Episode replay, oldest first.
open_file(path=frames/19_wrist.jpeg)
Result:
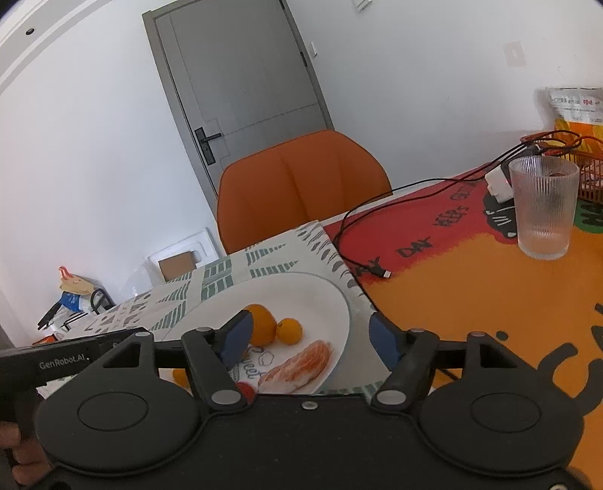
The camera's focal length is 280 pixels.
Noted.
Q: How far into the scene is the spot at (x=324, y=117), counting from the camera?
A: around 1.61m
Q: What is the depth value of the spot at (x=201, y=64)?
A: around 1.32m
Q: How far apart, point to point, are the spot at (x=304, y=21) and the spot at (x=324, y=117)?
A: around 0.64m
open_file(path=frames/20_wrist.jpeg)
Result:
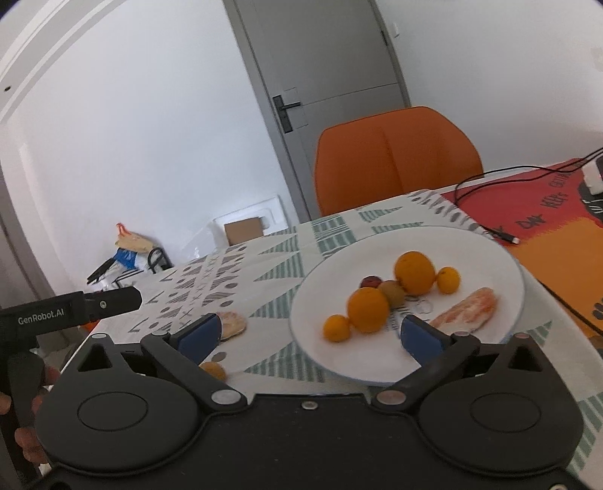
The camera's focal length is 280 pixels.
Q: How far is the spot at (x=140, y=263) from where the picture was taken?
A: around 1.63m
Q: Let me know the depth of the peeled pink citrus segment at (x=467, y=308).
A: around 0.19m
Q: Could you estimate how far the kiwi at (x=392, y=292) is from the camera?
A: around 0.24m
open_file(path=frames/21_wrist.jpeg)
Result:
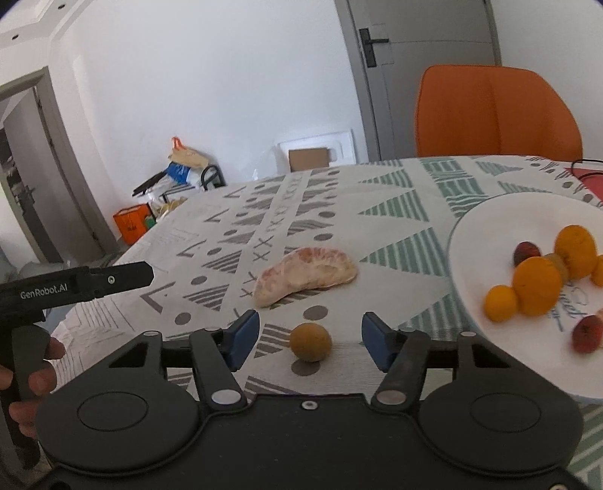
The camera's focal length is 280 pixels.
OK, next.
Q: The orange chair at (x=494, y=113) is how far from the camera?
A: around 0.53m
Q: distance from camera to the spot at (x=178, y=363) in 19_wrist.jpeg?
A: around 0.08m
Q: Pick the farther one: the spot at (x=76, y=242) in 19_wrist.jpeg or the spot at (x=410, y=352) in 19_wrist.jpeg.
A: the spot at (x=76, y=242) in 19_wrist.jpeg
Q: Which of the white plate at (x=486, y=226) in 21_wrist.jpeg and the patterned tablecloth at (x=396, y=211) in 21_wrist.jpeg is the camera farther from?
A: the patterned tablecloth
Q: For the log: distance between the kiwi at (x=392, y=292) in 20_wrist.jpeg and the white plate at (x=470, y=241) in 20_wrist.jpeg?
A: around 0.10m
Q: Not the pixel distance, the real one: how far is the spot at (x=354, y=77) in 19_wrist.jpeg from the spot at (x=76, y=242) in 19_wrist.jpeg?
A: around 1.99m
